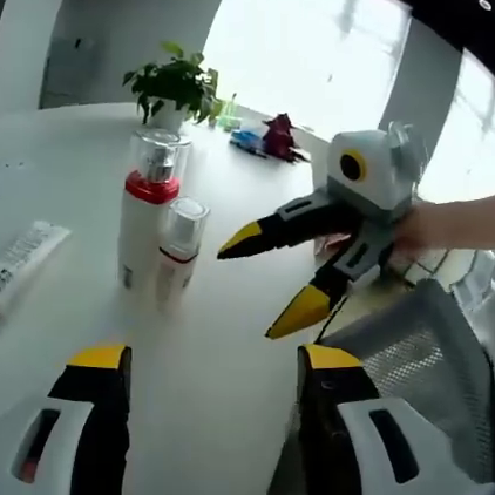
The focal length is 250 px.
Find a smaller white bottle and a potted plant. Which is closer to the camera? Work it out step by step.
Smaller white bottle: pixel (188, 215), depth ≈ 18.5 cm
Potted plant: pixel (175, 92), depth ≈ 78.0 cm
Comparison: 18.5 < 78.0
Answer: smaller white bottle
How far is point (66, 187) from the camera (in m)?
0.376
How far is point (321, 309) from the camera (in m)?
0.156
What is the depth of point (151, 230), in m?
0.196
